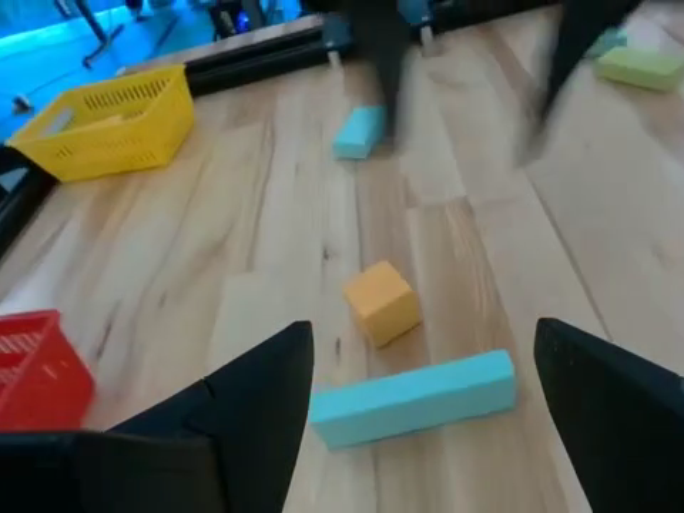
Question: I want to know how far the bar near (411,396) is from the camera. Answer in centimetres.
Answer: 19.8 centimetres from the camera.

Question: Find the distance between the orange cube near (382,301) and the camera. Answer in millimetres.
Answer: Somewhere near 238 millimetres.

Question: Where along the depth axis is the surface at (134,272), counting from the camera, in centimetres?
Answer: 36.3 centimetres, roughly.

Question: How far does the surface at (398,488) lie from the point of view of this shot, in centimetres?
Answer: The surface at (398,488) sits about 20.0 centimetres away.

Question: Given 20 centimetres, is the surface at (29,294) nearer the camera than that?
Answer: nope

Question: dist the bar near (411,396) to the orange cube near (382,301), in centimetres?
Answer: My estimate is 5.6 centimetres.

